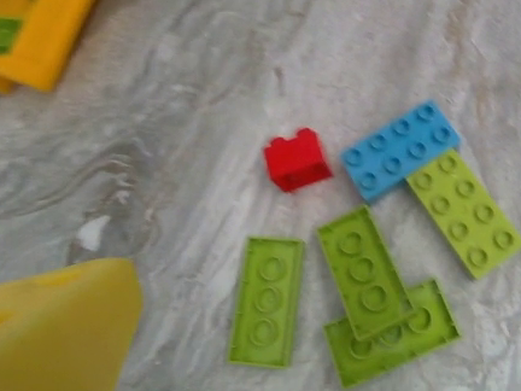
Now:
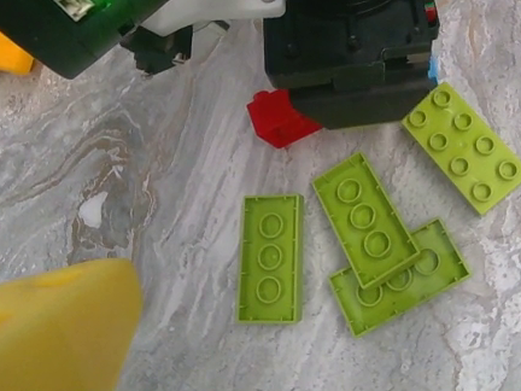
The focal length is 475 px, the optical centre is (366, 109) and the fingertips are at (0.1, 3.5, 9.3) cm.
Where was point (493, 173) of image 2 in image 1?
[491, 240]
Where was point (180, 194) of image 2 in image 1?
[182, 227]
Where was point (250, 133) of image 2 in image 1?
[259, 175]
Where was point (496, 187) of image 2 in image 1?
[492, 254]
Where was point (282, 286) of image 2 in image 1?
[276, 330]
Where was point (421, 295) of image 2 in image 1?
[411, 352]
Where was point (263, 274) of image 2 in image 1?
[258, 316]
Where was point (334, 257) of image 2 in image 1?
[330, 307]
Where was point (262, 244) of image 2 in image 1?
[260, 286]
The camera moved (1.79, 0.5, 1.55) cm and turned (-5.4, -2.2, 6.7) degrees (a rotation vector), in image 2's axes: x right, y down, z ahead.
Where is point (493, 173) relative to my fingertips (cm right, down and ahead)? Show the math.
Same point in image 1: (491, 240)
Lens distortion: small
Without the rotation = (491, 240) rotated by (5.4, 2.2, -6.7) degrees = (520, 178)
Shift in x = 520 - 493 = 27 px
Pixels from centre = 520 - 366 = 154 px
Depth = (focal length × move right - pixels from centre × move ahead) / shift = (475 × 1.79 - 154 × 1.55) / 27 = (850.25 - 238.7) / 27 = 611.55 / 27 = 22.6 cm
Right of the camera = (x - centre x) × depth / focal length = (493 - 366) × 22.6 / 475 = 6.0 cm
Down from the camera = (y - centre y) × depth / focal length = (173 - 109) × 22.6 / 475 = 3.0 cm
From the fingertips = (right, down, depth) - fingertips = (6.0, 3.0, 22.6) - (0.1, 3.5, 9.3) = (5.9, -0.5, 13.3) cm
If I closed now, would that point be between the fingertips? no
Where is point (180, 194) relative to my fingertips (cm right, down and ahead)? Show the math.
Same point in image 1: (182, 227)
Lens distortion: small
Without the rotation = (182, 227) rotated by (5.4, 2.2, -6.7) degrees = (218, 198)
Shift in x = 218 - 180 = 38 px
Pixels from centre = 218 - 366 = -148 px
Depth = (focal length × move right - pixels from centre × move ahead) / shift = (475 × 1.79 - (-148) × 1.55) / 38 = (850.25 - (-229.4)) / 38 = 1079.65 / 38 = 28.4 cm
Right of the camera = (x - centre x) × depth / focal length = (180 - 366) × 28.4 / 475 = -11.1 cm
Down from the camera = (y - centre y) × depth / focal length = (194 - 109) × 28.4 / 475 = 5.1 cm
From the fingertips = (right, down, depth) - fingertips = (-11.1, 5.1, 28.4) - (0.1, 3.5, 9.3) = (-11.2, 1.6, 19.1) cm
If I closed now, would that point be between the fingertips? no
